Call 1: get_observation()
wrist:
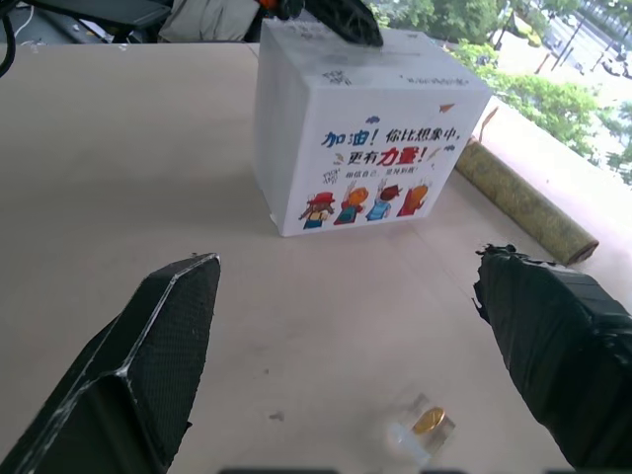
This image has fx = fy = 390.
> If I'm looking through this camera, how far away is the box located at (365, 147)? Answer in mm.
295
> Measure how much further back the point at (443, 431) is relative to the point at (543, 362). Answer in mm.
175
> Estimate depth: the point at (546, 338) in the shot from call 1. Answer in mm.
73
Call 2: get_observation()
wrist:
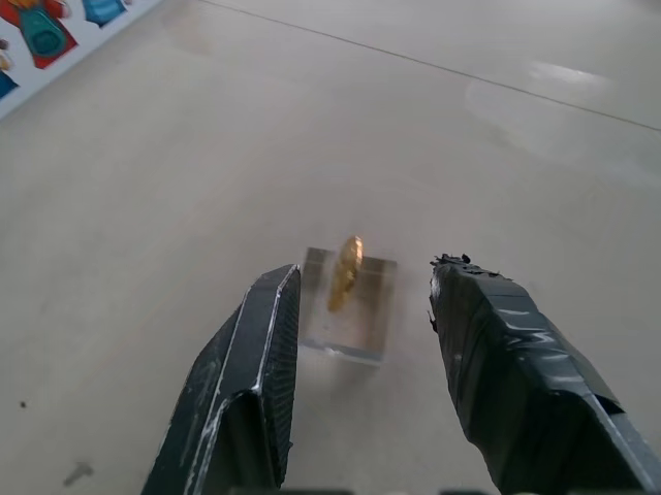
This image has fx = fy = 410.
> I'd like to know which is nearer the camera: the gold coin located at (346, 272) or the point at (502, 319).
point at (502, 319)
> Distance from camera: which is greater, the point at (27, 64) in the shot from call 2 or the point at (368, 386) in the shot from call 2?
point at (27, 64) in the shot from call 2
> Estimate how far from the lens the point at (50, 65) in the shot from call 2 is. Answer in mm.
192
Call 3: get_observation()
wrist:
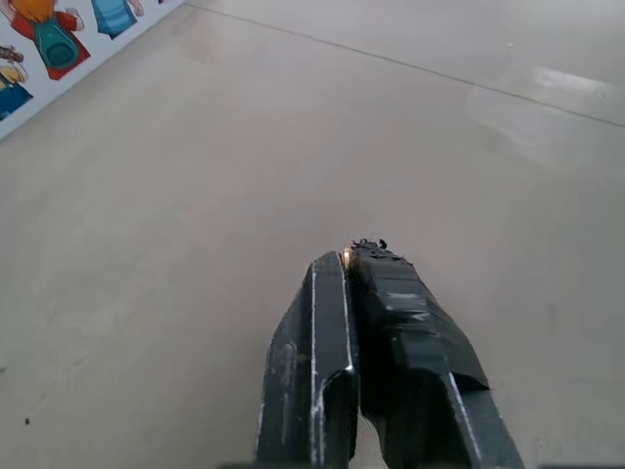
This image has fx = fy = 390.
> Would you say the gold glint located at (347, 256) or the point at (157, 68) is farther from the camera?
point at (157, 68)
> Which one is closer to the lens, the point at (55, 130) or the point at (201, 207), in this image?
point at (201, 207)
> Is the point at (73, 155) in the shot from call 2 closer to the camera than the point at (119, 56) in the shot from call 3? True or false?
True
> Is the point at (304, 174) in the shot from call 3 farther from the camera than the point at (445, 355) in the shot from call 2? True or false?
True
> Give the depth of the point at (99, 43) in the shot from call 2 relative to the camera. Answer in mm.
205
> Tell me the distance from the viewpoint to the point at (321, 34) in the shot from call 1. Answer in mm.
324
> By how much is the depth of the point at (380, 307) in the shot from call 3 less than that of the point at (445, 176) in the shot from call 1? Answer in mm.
279
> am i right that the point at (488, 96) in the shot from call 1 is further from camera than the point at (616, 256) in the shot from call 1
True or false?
False
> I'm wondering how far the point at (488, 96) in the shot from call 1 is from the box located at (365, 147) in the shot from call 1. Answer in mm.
107
